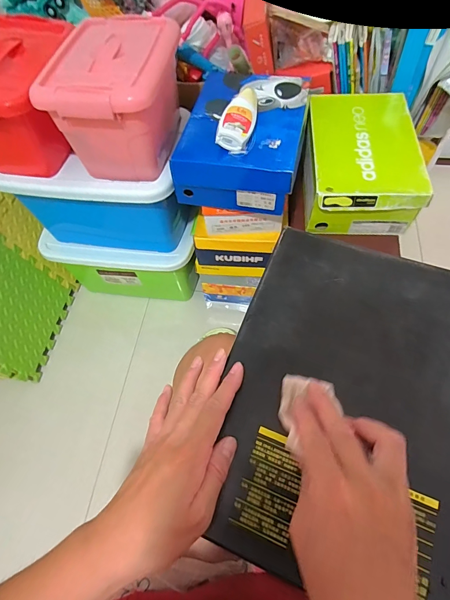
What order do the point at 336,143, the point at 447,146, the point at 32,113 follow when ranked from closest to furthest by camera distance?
the point at 32,113, the point at 336,143, the point at 447,146

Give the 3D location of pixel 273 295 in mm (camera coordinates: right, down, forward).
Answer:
(48, -5, 332)

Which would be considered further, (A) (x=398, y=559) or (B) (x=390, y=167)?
(B) (x=390, y=167)

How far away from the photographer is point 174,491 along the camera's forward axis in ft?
0.774

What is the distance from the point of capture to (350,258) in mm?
344

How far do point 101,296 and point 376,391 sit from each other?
36.63 inches

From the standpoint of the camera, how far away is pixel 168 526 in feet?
0.739

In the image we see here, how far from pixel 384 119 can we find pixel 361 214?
8.28 inches

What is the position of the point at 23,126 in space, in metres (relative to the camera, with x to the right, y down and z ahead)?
(-0.335, -0.288, 0.564)

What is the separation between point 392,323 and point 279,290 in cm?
10.6

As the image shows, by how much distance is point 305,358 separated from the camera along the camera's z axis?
301mm

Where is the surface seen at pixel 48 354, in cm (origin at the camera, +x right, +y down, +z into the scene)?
(-49.6, 15.4, 95.6)

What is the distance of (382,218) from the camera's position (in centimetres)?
63.4

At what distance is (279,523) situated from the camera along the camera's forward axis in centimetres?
24.8

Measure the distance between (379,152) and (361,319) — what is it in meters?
0.461

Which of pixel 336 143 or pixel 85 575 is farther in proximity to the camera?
pixel 336 143

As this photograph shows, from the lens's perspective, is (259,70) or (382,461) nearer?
(382,461)

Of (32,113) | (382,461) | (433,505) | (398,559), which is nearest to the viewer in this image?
(398,559)

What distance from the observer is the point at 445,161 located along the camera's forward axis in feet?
4.332

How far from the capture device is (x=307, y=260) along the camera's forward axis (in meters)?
0.347

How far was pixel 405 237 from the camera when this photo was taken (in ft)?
3.461

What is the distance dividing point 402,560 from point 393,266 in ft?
0.784

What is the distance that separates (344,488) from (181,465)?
0.366ft
